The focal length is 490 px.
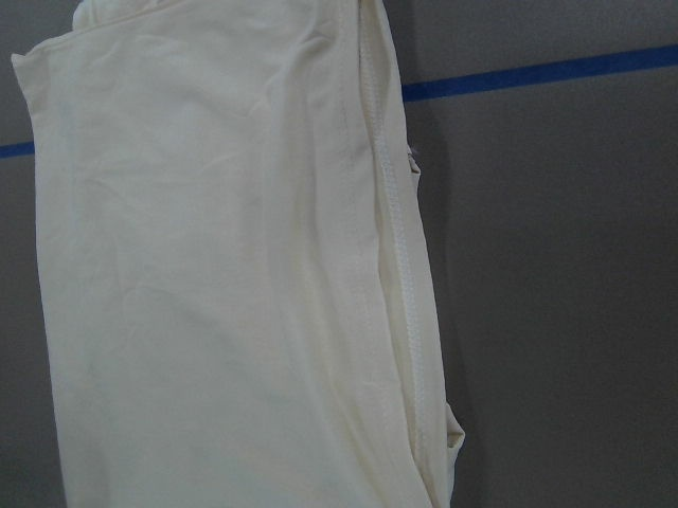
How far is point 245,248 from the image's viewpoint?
0.319 m

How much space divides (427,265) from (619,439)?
13.2 cm

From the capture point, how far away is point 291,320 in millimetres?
307

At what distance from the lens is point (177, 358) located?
1.115ft

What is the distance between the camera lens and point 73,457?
371 millimetres

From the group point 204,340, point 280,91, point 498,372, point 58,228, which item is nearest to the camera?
point 498,372

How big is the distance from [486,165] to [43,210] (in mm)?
329

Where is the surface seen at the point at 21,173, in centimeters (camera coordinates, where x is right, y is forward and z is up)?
(-25.7, 39.4, 6.4)

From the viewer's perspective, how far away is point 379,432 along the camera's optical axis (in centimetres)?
28.8

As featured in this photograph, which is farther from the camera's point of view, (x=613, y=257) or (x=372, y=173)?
(x=372, y=173)

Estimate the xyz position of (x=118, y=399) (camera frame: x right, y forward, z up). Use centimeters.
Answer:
(-16.2, 35.7, -10.7)

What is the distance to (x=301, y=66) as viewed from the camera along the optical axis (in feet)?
0.970

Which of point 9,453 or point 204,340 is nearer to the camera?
point 204,340

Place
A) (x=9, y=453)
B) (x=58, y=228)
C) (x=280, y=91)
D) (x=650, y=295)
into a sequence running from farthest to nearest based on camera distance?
(x=9, y=453)
(x=58, y=228)
(x=280, y=91)
(x=650, y=295)

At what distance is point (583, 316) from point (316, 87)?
0.198m

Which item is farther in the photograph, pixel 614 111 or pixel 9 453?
pixel 9 453

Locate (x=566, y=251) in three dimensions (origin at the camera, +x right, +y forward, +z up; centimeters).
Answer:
(11.9, 25.8, 0.1)

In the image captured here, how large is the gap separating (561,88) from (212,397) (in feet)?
0.932

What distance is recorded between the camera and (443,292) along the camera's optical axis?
280 millimetres

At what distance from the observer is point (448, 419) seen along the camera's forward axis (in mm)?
279

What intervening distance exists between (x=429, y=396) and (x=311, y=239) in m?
0.115

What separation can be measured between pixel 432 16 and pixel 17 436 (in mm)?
443

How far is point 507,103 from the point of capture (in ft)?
0.870
